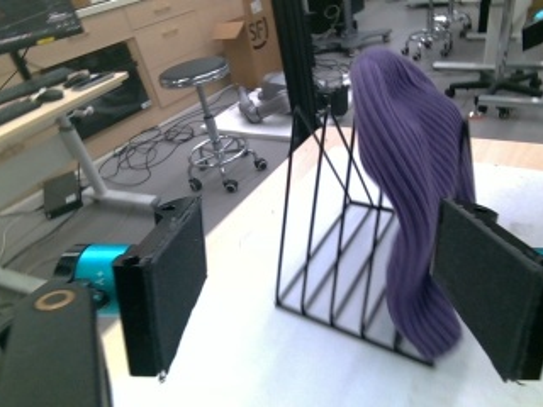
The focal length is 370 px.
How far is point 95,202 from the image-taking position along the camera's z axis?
1.99 meters

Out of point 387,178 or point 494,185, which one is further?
point 494,185

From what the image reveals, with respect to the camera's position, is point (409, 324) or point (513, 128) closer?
point (409, 324)

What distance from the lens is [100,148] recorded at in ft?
8.16

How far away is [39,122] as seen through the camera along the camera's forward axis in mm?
1219

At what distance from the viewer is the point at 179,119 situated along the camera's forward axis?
9.127 ft

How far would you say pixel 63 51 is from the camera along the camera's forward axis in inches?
86.54

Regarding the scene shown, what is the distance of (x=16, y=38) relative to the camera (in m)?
1.45

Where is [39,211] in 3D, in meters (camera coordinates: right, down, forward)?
(-1.264, 0.042, 2.046)

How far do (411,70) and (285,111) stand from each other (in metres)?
2.05

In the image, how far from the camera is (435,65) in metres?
2.58

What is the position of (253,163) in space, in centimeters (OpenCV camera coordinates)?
(-9.2, -21.2, 197.3)

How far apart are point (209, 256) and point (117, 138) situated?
2364 mm

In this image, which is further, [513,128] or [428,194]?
[513,128]

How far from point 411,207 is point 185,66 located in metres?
1.66

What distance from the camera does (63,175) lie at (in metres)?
2.22

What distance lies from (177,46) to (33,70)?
1001 mm
